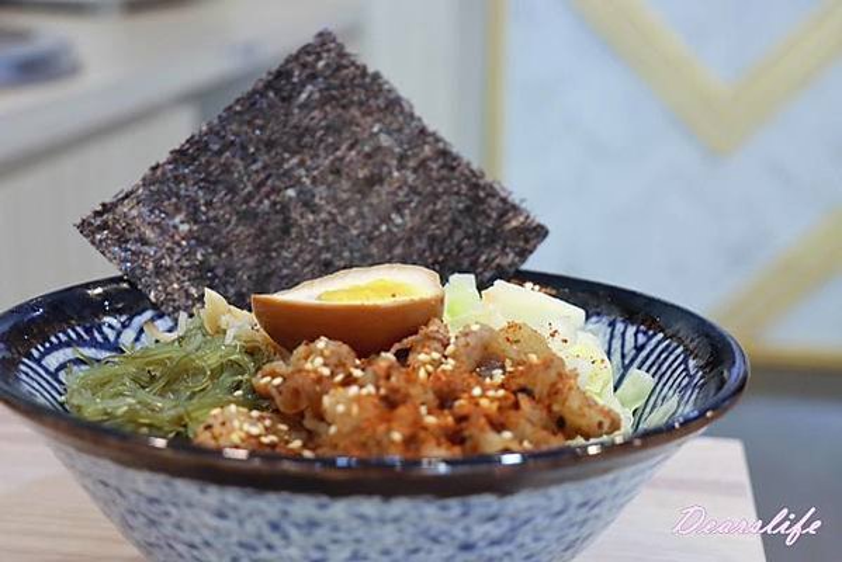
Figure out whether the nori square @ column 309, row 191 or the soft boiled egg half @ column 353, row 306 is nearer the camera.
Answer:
The soft boiled egg half
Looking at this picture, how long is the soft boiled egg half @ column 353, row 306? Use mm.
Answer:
48mm
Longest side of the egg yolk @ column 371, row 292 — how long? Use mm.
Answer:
29mm
